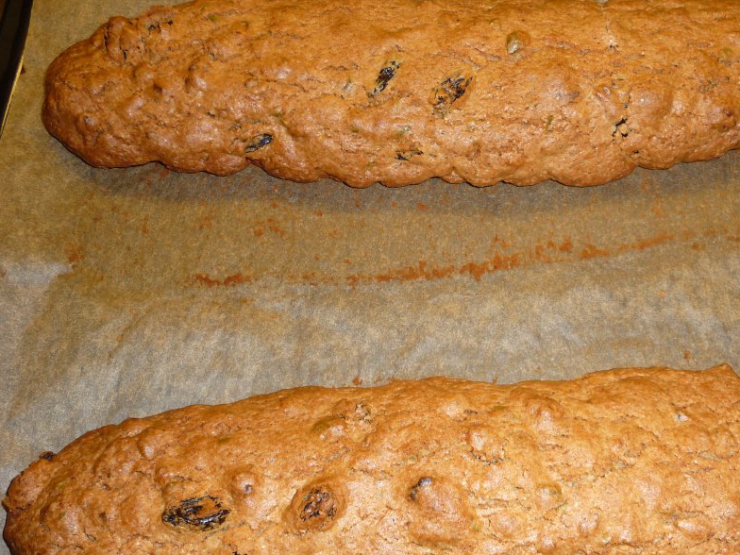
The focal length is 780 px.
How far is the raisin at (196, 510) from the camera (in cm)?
24.6
